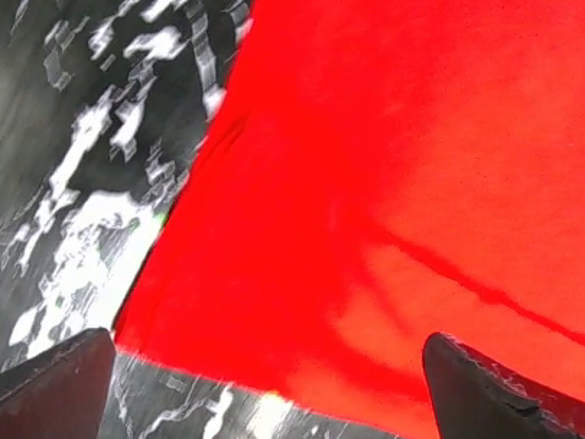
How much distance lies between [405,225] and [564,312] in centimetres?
15.2

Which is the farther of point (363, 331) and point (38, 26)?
point (363, 331)

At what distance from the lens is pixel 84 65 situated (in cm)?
24.6

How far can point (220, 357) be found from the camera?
29.3 centimetres

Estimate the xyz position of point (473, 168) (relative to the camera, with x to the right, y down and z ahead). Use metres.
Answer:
(0.104, -0.029, 0.333)

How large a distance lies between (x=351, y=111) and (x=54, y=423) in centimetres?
22.8

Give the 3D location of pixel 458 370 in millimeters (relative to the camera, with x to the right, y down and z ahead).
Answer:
(36, 32, 119)

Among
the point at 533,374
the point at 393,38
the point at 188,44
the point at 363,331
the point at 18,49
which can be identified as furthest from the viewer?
the point at 533,374

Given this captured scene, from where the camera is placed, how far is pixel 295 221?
0.964ft

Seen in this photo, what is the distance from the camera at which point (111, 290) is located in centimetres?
26.9

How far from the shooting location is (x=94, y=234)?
261 mm

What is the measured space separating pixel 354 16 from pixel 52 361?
233mm

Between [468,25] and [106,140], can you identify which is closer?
[106,140]

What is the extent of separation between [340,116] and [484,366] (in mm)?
200

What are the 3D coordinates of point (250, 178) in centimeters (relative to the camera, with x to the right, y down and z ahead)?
(-2.1, -2.0, 28.1)

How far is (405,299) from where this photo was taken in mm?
330

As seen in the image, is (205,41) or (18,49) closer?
(18,49)

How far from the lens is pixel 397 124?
30.8cm

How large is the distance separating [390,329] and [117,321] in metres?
0.16

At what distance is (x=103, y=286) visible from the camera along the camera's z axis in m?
0.27

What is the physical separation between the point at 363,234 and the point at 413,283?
0.05m

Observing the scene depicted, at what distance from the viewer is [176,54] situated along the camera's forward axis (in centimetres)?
26.0

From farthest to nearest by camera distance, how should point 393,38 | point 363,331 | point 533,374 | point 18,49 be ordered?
point 533,374 > point 363,331 > point 393,38 > point 18,49
